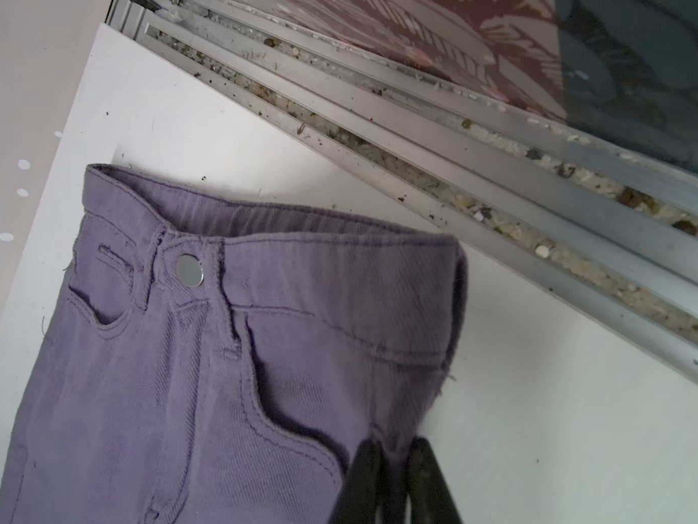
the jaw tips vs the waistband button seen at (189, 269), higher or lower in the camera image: lower
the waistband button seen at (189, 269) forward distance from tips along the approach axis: 103 millimeters
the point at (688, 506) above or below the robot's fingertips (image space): below
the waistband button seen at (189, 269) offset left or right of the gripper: 109 millimeters to the left
